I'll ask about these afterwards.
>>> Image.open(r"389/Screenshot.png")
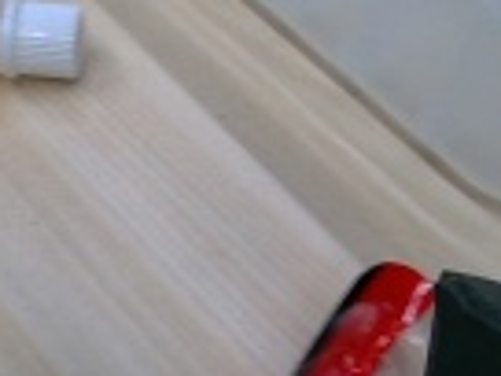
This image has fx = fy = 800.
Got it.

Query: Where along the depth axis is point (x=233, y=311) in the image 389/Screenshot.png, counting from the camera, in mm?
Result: 162
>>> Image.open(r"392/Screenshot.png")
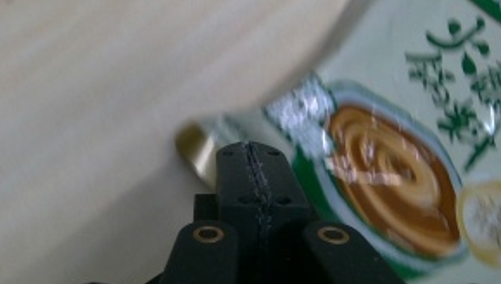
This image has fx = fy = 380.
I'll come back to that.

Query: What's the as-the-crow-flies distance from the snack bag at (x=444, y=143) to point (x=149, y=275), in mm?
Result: 121
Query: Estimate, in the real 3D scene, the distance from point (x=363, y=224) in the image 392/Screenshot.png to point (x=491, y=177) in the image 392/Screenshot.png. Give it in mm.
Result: 56
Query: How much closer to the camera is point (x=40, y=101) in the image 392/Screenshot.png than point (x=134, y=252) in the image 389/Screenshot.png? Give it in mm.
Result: 41
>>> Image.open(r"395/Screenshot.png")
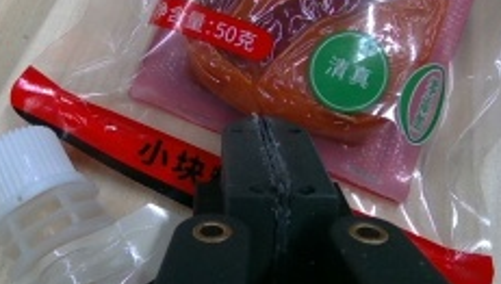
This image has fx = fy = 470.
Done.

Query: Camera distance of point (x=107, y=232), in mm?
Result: 92
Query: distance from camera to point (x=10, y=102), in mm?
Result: 115
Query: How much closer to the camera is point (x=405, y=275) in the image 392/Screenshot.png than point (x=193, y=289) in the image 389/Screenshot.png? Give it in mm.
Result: 31
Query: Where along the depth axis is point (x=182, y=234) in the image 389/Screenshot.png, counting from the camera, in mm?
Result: 172
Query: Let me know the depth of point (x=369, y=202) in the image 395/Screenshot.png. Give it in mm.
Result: 112
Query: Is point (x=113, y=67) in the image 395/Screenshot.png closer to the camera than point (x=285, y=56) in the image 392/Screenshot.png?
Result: Yes.
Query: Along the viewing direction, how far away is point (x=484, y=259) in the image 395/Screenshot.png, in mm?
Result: 114
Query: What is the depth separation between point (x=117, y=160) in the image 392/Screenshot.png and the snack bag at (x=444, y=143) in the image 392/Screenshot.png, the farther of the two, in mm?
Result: 24
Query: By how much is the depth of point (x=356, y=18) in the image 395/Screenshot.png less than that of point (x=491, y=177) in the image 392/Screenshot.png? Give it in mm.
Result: 44
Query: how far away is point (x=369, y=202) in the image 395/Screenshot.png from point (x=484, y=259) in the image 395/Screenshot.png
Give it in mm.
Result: 30
